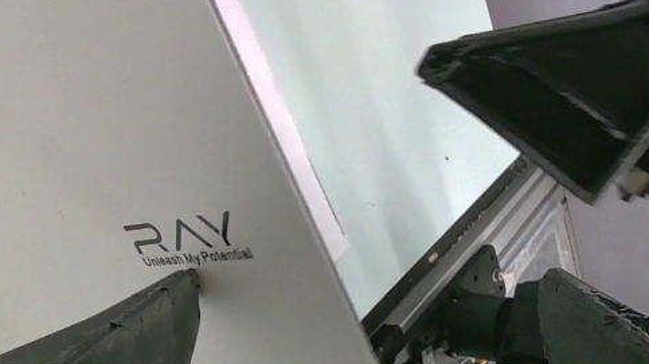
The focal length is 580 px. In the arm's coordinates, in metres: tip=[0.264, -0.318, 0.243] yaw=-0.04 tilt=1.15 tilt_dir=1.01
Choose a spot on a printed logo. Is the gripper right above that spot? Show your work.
Printed logo: pixel (184, 240)
Where the gripper would land: (43, 261)
Error right in the image ≈ -0.034 m (measured parallel to the ground, though from here the point appears right of the landing spot)
Error up in the image ≈ 0.012 m
Image right, in the arm's axes = (cos(yaw), sin(yaw)) = (cos(-0.04), sin(-0.04)) = (0.999, -0.040)
Image up, in the arm's axes = (-sin(yaw), cos(yaw)) = (0.040, 0.999)
Move = error right * image right + error up * image up = -0.034 * (0.999, -0.040) + 0.012 * (0.040, 0.999) = (-0.033, 0.013) m
Goal = tip + move = (0.264, -0.318) + (-0.033, 0.013) = (0.231, -0.305) m
Distance to move = sqrt((-0.033)^2 + 0.013^2) = 0.035 m
Lined up (within 0.02 m)? 0.035 >= 0.02, so no
